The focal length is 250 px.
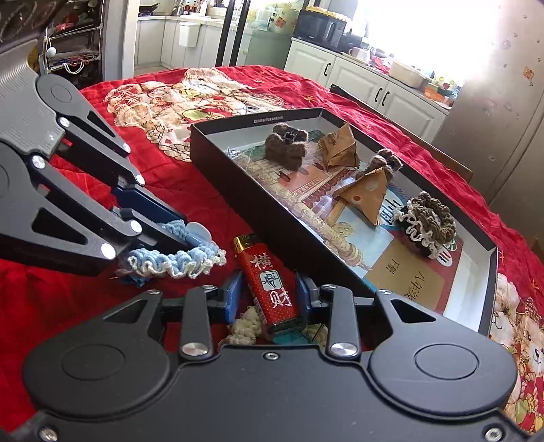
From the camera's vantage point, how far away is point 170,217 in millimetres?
162

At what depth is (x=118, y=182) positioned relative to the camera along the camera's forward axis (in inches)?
5.30

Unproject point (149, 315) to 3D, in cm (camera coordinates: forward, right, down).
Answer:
(6.8, -3.8, 3.2)

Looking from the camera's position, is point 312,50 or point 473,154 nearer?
point 473,154

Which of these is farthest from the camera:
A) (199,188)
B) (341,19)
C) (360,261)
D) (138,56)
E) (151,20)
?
(138,56)

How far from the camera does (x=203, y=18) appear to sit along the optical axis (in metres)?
2.116

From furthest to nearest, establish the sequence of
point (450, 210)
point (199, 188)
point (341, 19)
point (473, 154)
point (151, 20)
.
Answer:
point (151, 20), point (341, 19), point (473, 154), point (450, 210), point (199, 188)

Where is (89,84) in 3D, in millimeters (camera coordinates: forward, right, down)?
(1080, -1078, -774)

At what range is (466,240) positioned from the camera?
250 millimetres

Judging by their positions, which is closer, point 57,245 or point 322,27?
point 57,245

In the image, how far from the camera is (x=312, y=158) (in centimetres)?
30.1

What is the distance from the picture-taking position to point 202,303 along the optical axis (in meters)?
0.081

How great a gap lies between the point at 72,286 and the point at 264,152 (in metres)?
0.233

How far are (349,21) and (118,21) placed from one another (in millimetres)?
1602

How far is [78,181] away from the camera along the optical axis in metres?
0.195

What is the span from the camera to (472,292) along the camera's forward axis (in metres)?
0.196

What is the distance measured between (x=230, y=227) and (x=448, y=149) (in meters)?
1.301

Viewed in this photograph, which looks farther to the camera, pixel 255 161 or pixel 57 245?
pixel 255 161

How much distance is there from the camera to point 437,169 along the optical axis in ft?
1.332

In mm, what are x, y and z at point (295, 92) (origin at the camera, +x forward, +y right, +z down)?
(491, 55, -257)

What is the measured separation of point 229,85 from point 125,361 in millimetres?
500

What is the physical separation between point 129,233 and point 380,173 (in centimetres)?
21.1

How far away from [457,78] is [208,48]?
7.575 feet
